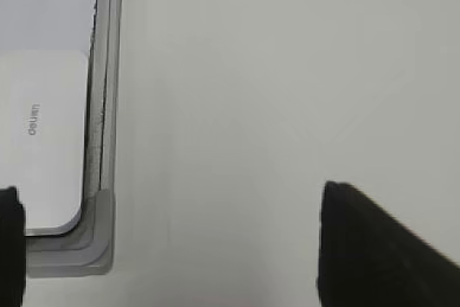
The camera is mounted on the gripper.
how far ahead along the gripper direction is the eraser Around 210 millimeters
Q: lateral offset of the eraser from the end effector's fingertips. 78 millimeters left
